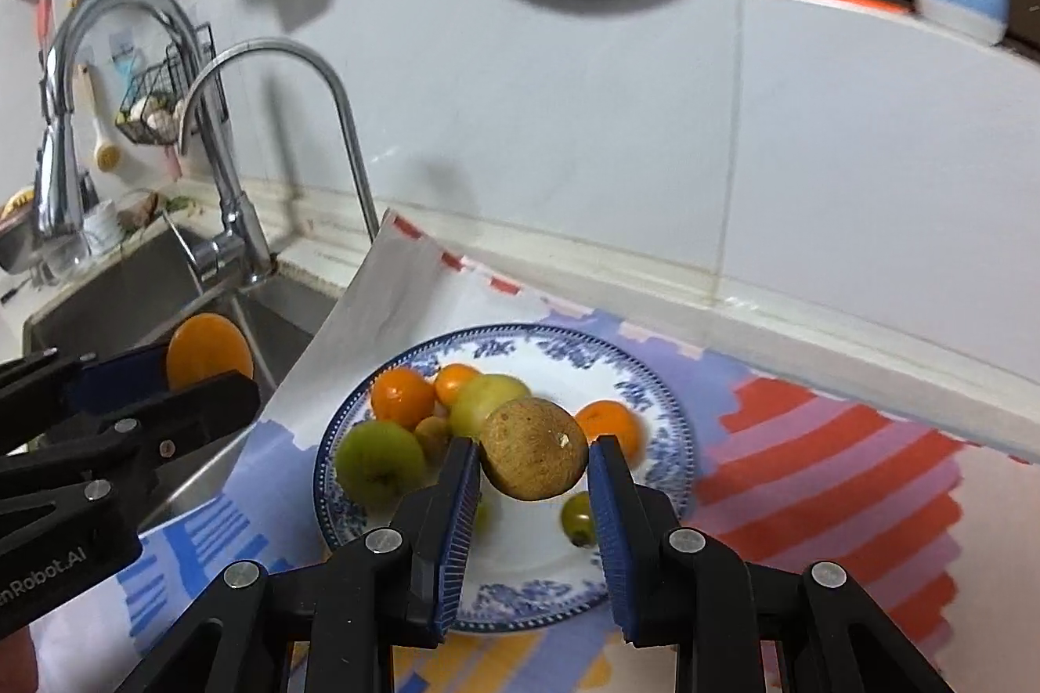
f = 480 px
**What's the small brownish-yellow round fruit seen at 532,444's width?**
about 1.0 inches

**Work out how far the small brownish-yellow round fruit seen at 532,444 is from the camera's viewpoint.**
about 4.5 inches

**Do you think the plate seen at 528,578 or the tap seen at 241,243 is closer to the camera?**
the plate

